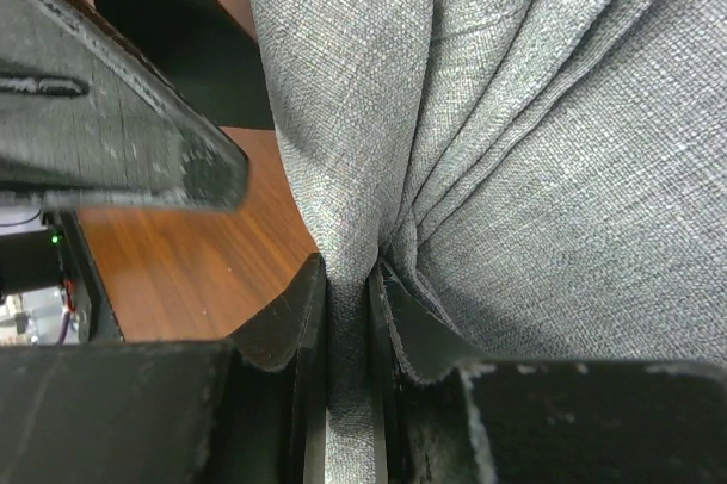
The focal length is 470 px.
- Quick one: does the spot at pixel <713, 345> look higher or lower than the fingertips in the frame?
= lower
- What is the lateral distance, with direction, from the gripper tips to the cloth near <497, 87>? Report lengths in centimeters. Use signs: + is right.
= 3.5
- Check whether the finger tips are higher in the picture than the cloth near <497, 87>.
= no
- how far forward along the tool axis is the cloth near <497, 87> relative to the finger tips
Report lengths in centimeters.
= 1.0
